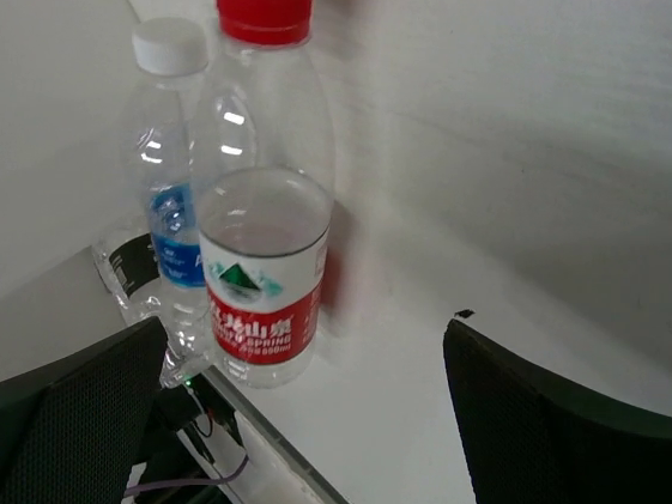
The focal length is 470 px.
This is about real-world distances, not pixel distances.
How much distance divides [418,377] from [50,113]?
0.248 metres

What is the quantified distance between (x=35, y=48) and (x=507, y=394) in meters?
0.293

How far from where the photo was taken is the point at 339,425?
36.2 cm

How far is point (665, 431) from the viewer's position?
6.1 centimetres

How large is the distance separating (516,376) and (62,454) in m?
0.092

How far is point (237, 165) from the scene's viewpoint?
20.4 cm

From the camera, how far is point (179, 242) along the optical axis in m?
0.266

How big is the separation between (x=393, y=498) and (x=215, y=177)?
0.282 m

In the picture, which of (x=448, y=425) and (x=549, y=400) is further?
(x=448, y=425)

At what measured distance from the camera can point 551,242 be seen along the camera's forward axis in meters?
0.154

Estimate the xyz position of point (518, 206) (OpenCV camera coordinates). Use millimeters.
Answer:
(60, -15, 157)

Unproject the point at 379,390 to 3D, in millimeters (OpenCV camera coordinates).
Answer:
(27, 86, 288)

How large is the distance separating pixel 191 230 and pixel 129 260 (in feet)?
0.574

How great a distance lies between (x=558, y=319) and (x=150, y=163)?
0.665 ft

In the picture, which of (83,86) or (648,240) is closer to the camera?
(648,240)

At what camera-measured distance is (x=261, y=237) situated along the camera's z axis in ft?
0.663

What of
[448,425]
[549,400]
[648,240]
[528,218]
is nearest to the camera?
[549,400]

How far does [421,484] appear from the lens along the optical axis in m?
0.305

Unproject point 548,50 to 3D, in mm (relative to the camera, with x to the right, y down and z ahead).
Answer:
(57, -54, 129)

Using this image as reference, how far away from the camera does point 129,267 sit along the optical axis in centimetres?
40.6

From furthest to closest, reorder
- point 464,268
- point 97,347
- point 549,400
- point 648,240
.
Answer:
point 464,268 > point 648,240 > point 97,347 > point 549,400

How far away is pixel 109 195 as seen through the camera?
300 millimetres
